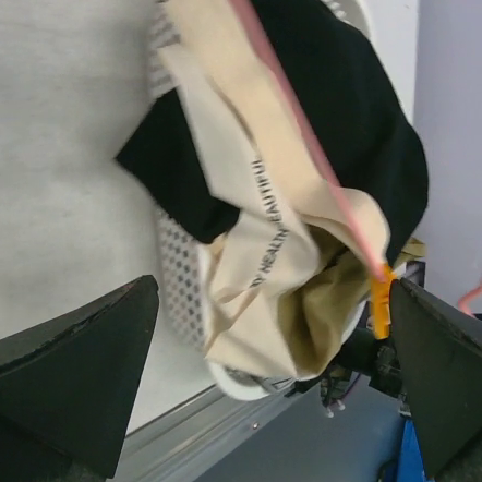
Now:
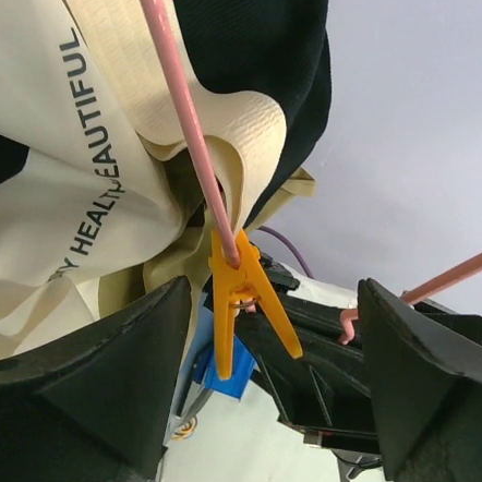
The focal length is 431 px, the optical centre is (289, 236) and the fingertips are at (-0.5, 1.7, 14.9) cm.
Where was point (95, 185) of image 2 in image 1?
[270, 232]
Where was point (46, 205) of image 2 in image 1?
[248, 243]
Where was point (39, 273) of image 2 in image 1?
[244, 282]
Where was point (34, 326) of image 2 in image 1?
[241, 313]
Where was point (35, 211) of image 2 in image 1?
[243, 246]
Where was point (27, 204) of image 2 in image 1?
[239, 243]
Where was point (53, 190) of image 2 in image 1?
[251, 234]
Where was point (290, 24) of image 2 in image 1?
[373, 142]
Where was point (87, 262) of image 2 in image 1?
[268, 278]
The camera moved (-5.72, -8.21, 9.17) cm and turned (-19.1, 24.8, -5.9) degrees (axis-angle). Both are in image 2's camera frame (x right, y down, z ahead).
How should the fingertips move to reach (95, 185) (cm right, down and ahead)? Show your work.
Same point in image 1: (270, 232)
Lens distortion: small
Without the rotation = (270, 232) rotated by (19.1, -24.8, 5.9) degrees = (65, 56)
Disparity in y = 56 − 185 = -129 px
Pixels from centre = 56 − 236 = -180 px
Depth = (focal length × move down − pixels from centre × move ahead) ÷ disparity = (431 × (-8.21) − (-180) × 9.17) ÷ (-129) = (-3538.51 − (-1650.6)) ÷ (-129) = -1887.91 ÷ (-129) = 14.6 cm
Right of the camera = (x − centre x) × depth ÷ focal length = (95 − 289) × 14.6 ÷ 431 = -6.6 cm
Down from the camera = (y − centre y) × depth ÷ focal length = (185 − 236) × 14.6 ÷ 431 = -1.7 cm
Offset = (right, down, depth) − fingertips = (-6.6, -1.7, 14.6) − (-0.5, 1.7, 14.9) = (-6.1, -3.4, -0.3) cm
Is that point where the fingertips would close? no
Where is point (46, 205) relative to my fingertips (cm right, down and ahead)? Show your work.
Same point in image 1: (248, 243)
Lens distortion: small
Without the rotation = (248, 243) rotated by (19.1, -24.8, 5.9) degrees = (35, 65)
Disparity in y = 65 − 205 = -140 px
Pixels from centre = 65 − 236 = -171 px
Depth = (focal length × move down − pixels from centre × move ahead) ÷ disparity = (431 × (-8.21) − (-171) × 9.17) ÷ (-140) = (-3538.51 − (-1568.07)) ÷ (-140) = -1970.44 ÷ (-140) = 14.1 cm
Right of the camera ≈ -8.1 cm
Down from the camera ≈ -1.0 cm
Offset = (right, down, depth) − fingertips = (-8.1, -1.0, 14.1) − (-0.5, 1.7, 14.9) = (-7.6, -2.7, -0.8) cm
Is that point where the fingertips would close? no
